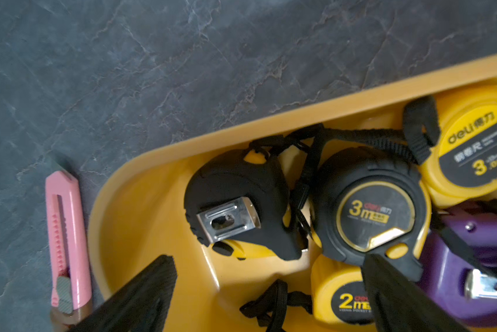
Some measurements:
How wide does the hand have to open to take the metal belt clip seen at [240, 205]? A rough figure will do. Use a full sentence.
The metal belt clip seen at [240, 205] measures 2 cm across.
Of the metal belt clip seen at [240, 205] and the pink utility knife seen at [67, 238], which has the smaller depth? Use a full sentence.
Measured from the camera, the closer of the metal belt clip seen at [240, 205] and the pink utility knife seen at [67, 238] is the metal belt clip.
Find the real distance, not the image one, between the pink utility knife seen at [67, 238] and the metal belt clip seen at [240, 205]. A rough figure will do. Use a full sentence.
Between the pink utility knife seen at [67, 238] and the metal belt clip seen at [240, 205], the distance is 15 cm.
